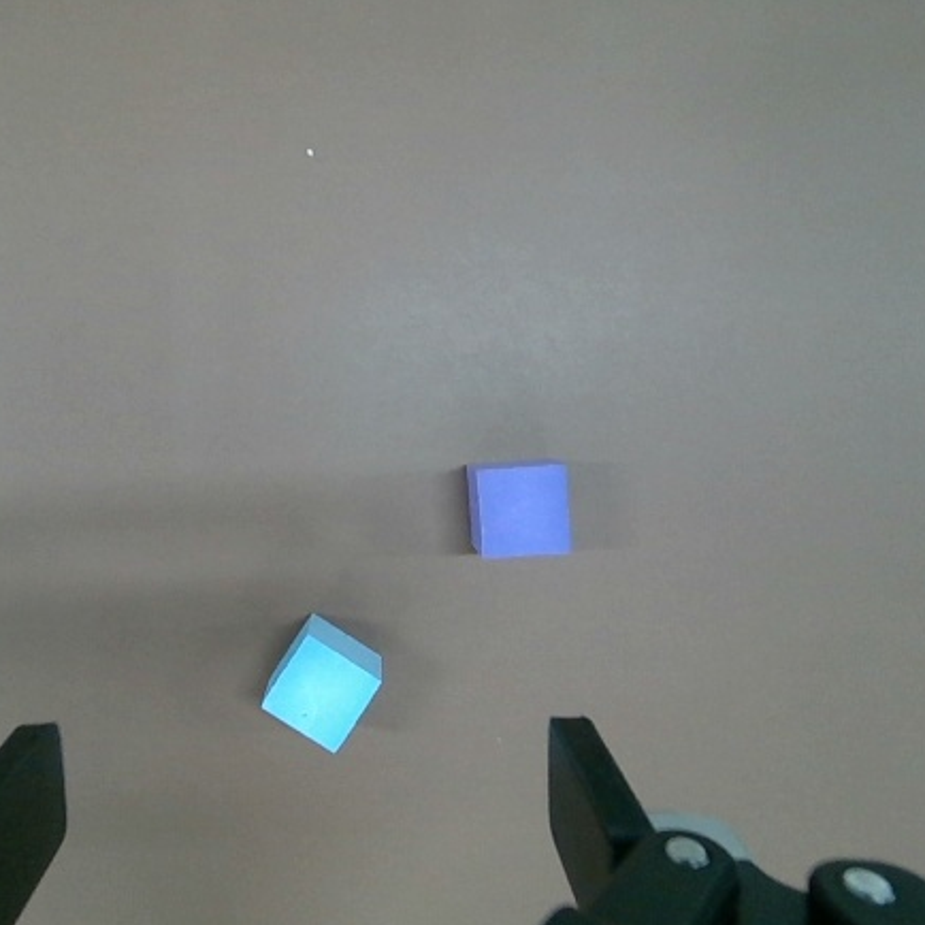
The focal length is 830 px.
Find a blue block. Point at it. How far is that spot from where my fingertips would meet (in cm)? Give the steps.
Where the fingertips would meet: pixel (306, 734), depth ≈ 16.4 cm
Blue block: pixel (320, 691), depth ≈ 55.0 cm
Ahead = object depth - fingertip depth = 55.0 - 16.4 = 38.6 cm
Right of the fingertips ≈ -1.6 cm
Down from the fingertips ≈ 11.2 cm
Straight-line distance = √(ahead² + right² + down²) = √(38.6² + (-1.6)² + 11.2²) = 40.2 cm
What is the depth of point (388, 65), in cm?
59.5
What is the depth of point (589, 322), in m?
0.600
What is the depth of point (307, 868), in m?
0.614
